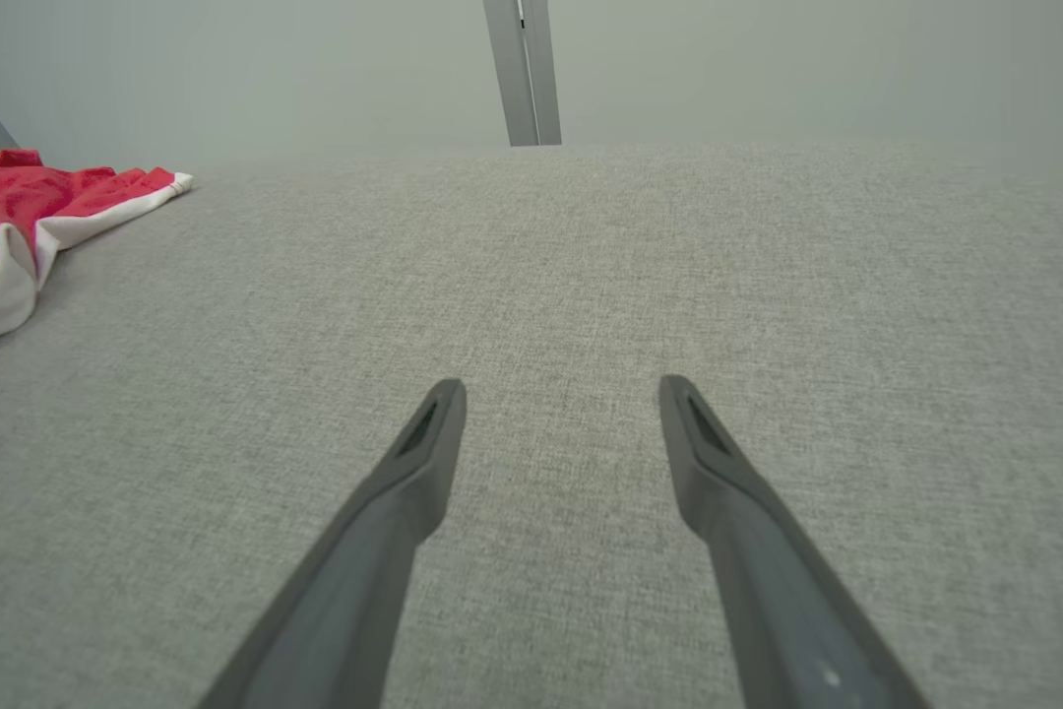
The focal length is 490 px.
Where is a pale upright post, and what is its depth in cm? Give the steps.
Position in the image: (523, 68)
Edges: (497, 75), (554, 69)
Span in the image = √((554 - 497)² + (75 - 69)²) = 57 px
Actual span ≈ 7.1 cm
Depth = focal length × actual span / span in the image = 490 × 7.1 / 57 = 61.0 cm
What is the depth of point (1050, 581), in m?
0.099
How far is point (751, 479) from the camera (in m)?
0.078
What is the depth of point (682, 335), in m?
0.163
